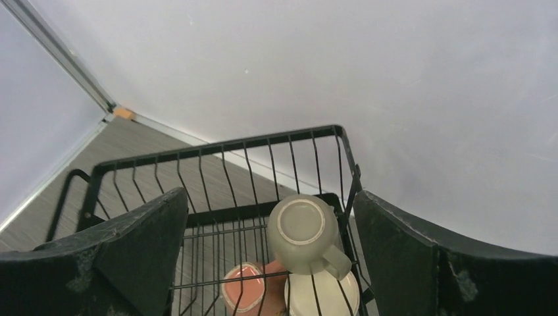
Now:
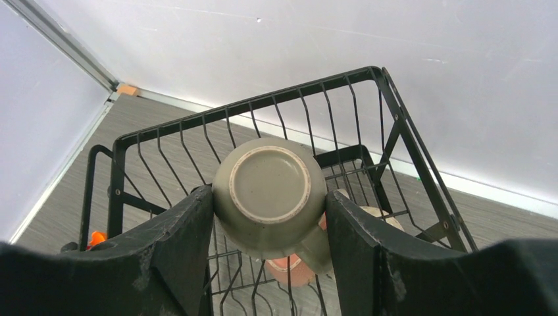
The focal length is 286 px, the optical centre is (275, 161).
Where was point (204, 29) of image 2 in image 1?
[198, 71]
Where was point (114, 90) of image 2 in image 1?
[111, 111]
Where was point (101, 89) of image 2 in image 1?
[97, 109]
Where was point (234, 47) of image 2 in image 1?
[224, 90]
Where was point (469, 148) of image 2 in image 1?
[432, 208]
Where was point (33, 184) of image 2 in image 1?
[12, 194]
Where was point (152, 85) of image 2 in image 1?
[147, 112]
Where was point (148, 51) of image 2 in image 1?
[146, 82]
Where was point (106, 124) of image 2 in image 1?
[96, 143]
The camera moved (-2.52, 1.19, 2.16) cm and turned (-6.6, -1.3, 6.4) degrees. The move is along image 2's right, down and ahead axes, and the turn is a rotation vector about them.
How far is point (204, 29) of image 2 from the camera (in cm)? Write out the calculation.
Match in image 1: (198, 71)
Lens distortion: small
Corrected for the turn = (198, 71) rotated by (6.6, 1.3, -6.4) degrees = (190, 43)
Disparity in x = 190 - 204 = -14 px
Pixels from centre = 190 - 275 = -85 px
Depth = (focal length * move right - pixels from centre * move ahead) / disparity = (286 * (-2.52) - (-85) * 2.16) / (-14) = (-720.72 - (-183.6)) / (-14) = -537.12 / (-14) = 38.4 cm
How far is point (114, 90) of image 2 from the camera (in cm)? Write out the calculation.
Match in image 1: (111, 111)
Lens distortion: small
Corrected for the turn = (111, 111) rotated by (6.6, 1.3, -6.4) degrees = (109, 96)
Disparity in y = 96 - 90 = 6 px, too small to triangulate
Depth by eye ~ 71.2 cm
